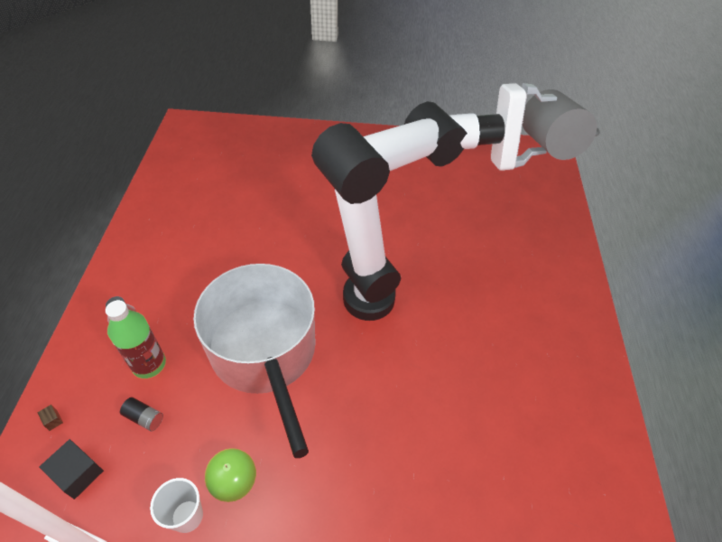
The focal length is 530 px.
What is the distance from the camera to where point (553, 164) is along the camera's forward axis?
1.318 meters

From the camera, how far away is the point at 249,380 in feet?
2.884

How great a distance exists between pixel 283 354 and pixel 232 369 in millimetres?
91

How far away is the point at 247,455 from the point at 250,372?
127 millimetres

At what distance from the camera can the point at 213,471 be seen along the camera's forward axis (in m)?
0.773

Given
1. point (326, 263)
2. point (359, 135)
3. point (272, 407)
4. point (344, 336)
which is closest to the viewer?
point (359, 135)

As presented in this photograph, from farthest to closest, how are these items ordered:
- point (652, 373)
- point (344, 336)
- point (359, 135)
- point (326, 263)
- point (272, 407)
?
point (652, 373) > point (326, 263) > point (344, 336) > point (272, 407) > point (359, 135)

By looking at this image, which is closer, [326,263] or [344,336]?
[344,336]

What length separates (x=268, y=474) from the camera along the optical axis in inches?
32.92

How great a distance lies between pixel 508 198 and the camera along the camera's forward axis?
4.067ft

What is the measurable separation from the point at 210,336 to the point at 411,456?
16.31 inches

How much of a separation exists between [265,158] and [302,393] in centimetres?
63.3

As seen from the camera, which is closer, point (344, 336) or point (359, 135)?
point (359, 135)

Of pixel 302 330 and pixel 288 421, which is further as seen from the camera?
pixel 302 330

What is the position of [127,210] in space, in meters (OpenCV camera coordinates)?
(-0.520, -0.136, 1.181)

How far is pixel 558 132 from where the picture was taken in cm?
90.2

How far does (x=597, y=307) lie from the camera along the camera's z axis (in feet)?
3.457

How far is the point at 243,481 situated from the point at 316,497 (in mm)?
120

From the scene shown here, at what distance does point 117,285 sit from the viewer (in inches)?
41.45

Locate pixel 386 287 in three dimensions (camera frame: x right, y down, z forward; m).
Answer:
(0.047, 0.030, 0.962)

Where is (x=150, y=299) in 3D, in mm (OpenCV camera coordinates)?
(-412, 56, 1035)

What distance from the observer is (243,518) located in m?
0.795

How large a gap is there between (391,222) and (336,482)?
572 mm
